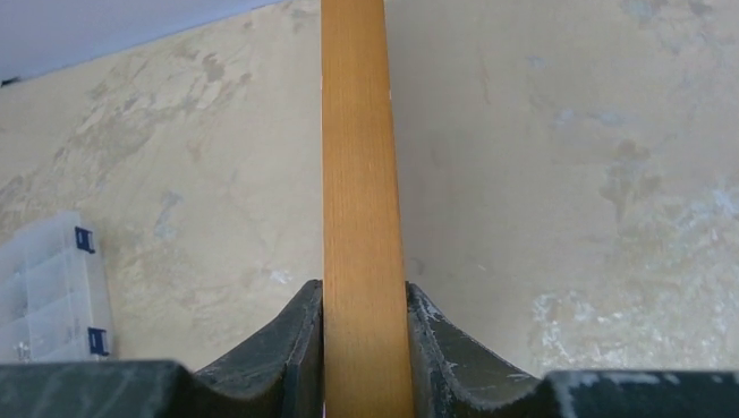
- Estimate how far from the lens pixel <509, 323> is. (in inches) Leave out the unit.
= 16
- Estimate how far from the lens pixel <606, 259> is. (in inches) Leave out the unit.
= 16
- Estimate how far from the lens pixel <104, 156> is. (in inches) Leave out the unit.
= 24
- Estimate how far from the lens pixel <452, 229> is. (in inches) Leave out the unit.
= 18
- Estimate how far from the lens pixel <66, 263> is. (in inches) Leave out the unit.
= 20
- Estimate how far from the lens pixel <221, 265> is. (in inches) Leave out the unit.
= 20
